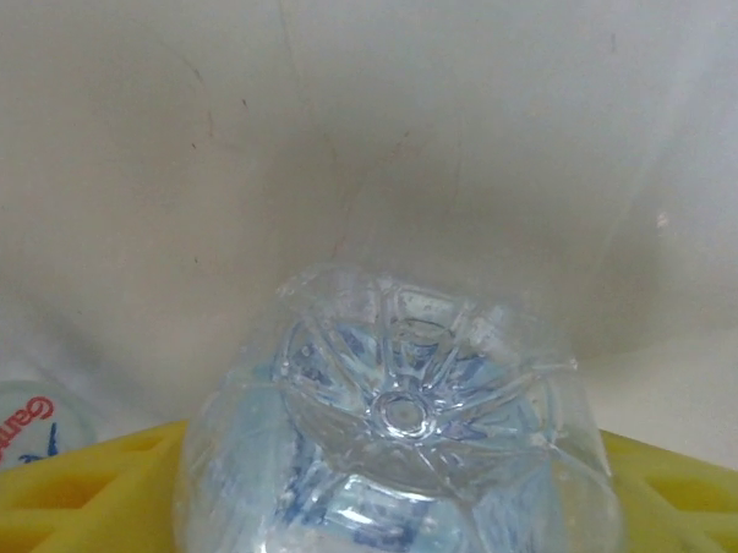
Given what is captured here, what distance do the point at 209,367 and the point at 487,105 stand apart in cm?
8.7

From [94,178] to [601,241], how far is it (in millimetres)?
99

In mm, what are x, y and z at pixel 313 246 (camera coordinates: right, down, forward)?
(-11, -6, 96)

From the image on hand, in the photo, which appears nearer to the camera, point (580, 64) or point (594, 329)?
point (580, 64)

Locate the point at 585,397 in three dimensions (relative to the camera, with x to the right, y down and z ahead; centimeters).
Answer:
(4.6, 2.6, 10.2)

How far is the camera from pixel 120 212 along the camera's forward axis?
0.10m

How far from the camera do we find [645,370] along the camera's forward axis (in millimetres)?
96

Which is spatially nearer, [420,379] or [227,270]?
[420,379]

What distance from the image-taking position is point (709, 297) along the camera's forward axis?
0.281 ft

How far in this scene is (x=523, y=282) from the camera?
0.299 feet

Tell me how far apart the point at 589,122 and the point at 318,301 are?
5.6 cm

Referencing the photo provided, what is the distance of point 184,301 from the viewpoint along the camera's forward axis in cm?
10.9

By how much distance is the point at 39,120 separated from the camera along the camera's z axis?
93mm

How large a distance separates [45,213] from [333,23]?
7.5cm

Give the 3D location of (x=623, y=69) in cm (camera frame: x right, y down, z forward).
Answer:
(3.8, -3.1, 7.1)

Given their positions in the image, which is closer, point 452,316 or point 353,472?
point 353,472

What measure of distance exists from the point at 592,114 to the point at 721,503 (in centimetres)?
6.0

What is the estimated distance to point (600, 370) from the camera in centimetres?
9.8

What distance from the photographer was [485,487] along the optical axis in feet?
0.22

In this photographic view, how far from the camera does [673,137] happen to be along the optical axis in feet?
0.24

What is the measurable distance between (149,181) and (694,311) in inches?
4.21
